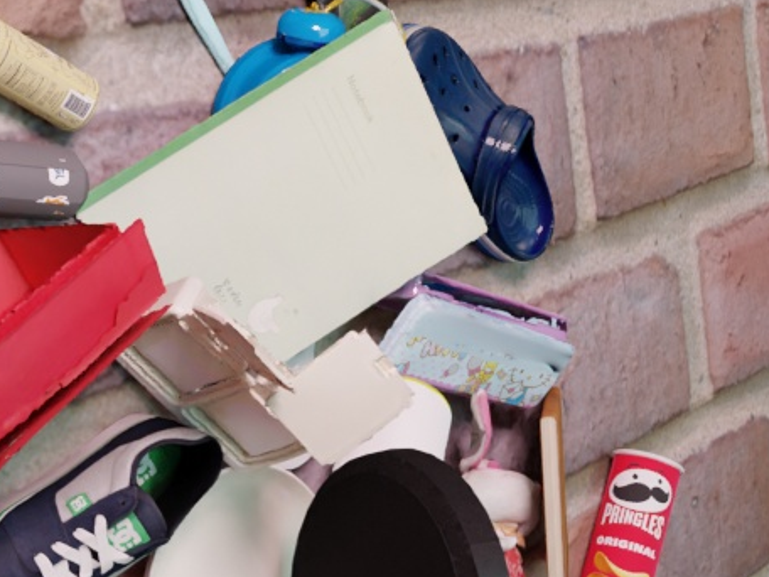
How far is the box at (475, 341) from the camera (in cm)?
124.1
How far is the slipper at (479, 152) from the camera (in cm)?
123.8
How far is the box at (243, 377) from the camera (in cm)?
98.2
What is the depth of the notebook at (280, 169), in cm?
106.4
